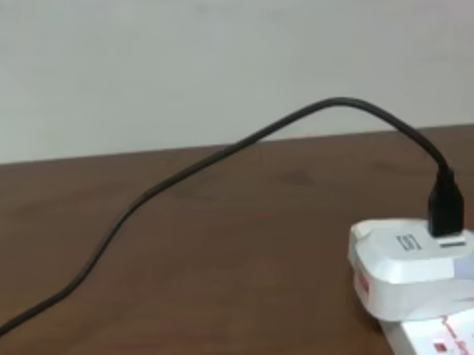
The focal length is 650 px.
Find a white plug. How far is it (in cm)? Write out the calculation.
Pixel: (423, 274)
Edges: (425, 223), (425, 318)
Apparent span = 318 - 223 = 95 px
Actual span ≈ 5.0 cm
Depth = focal length × actual span / apparent span = 650 × 5.0 / 95 = 34.2 cm
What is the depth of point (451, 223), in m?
0.33
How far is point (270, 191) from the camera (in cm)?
52.4
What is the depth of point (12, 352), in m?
0.38
